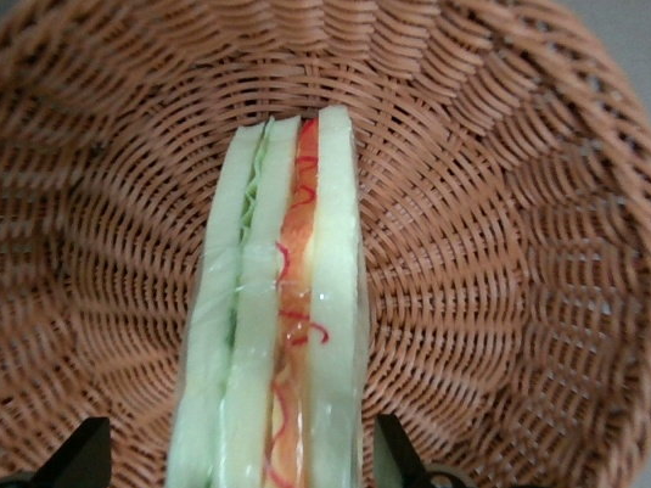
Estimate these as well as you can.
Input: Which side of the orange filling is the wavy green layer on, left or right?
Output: On the left
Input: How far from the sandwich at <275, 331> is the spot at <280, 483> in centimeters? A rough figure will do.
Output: About 4 cm.
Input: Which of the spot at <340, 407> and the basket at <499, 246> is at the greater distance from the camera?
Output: The basket at <499, 246>.
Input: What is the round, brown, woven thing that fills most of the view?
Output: A wicker basket
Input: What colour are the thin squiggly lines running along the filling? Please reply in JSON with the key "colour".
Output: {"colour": "red"}
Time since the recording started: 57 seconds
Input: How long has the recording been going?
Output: 57 seconds
